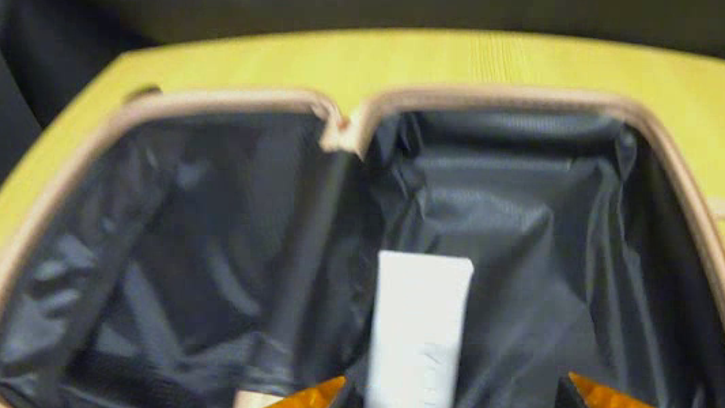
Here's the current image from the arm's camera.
Q1. So which is further, pixel <264, 318> or pixel <489, 306>? Tell me briefly.
A1. It's pixel <489, 306>.

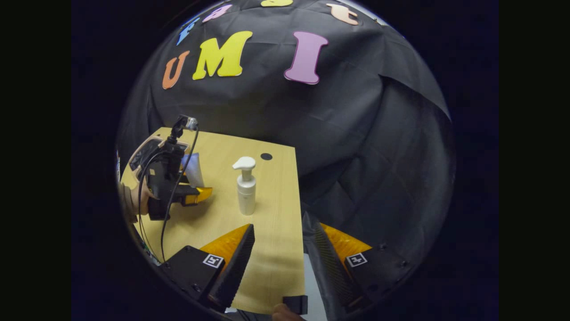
Q2. So which is further, pixel <358, 114> or pixel <216, 265>? Tell me briefly.
A2. It's pixel <358, 114>.

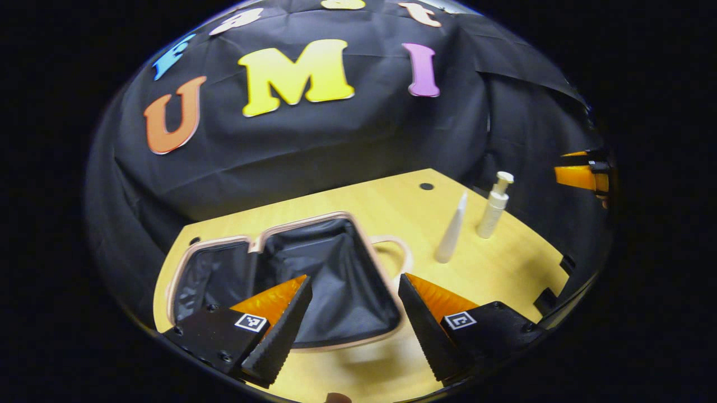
Q3. So which is further, pixel <383, 294> or pixel <431, 157>? Tell me briefly.
A3. It's pixel <431, 157>.

